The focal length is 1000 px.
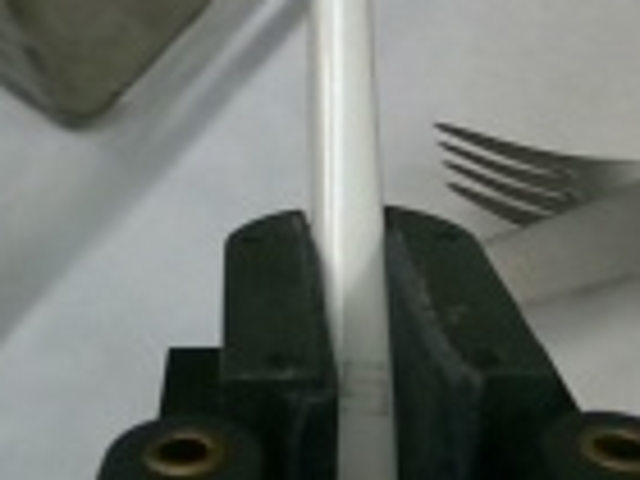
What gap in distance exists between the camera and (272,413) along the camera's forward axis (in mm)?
77

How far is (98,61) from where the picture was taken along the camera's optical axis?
23.4cm

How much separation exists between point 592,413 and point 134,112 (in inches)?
7.65

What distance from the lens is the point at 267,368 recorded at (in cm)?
7.9

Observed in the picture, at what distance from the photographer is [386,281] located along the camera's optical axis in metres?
0.098

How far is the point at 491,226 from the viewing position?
233mm

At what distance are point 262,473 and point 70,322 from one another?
16.4 cm

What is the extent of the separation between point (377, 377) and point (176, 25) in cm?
17.9

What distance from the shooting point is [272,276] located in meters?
0.094

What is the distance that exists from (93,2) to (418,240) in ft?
0.482

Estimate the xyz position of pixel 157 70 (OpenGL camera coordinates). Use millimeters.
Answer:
(-43, 44, -257)

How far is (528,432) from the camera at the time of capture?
74 millimetres

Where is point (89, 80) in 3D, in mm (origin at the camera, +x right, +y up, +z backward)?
(-56, 39, -236)

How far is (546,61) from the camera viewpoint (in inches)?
10.08

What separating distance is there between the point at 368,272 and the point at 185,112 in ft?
0.527

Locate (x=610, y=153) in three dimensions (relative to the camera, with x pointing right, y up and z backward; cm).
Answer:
(6.9, 2.1, -24.2)

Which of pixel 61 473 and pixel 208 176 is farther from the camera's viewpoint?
pixel 208 176

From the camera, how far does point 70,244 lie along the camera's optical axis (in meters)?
0.234

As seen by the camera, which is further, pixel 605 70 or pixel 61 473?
pixel 605 70

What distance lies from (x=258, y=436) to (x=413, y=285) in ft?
0.071
